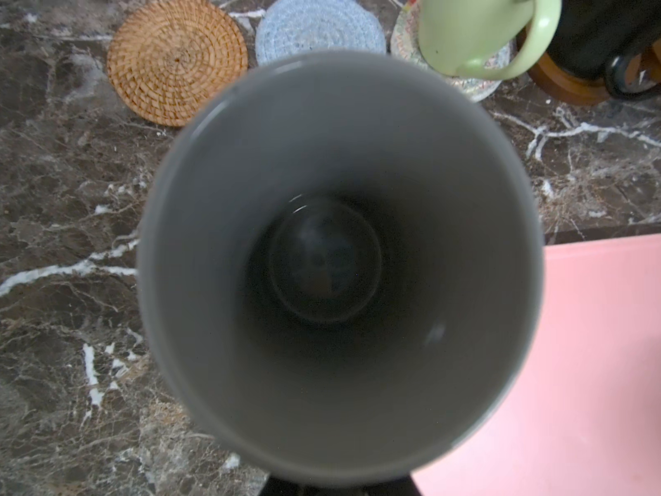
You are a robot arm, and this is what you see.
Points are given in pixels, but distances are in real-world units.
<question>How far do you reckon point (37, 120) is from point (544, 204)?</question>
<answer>~16.0 in.</answer>
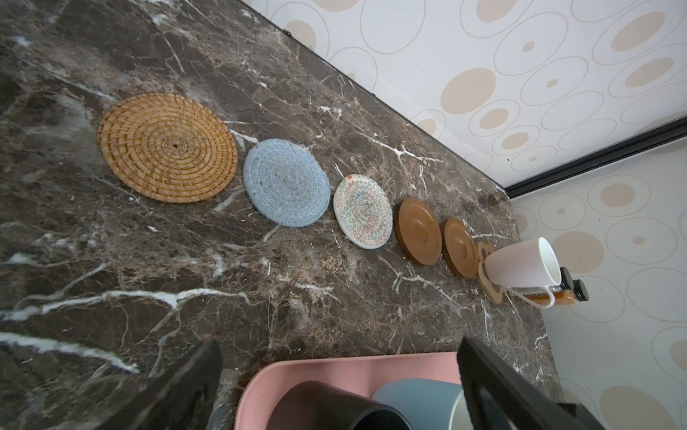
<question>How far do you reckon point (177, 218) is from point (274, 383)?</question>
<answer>~6.3 in.</answer>
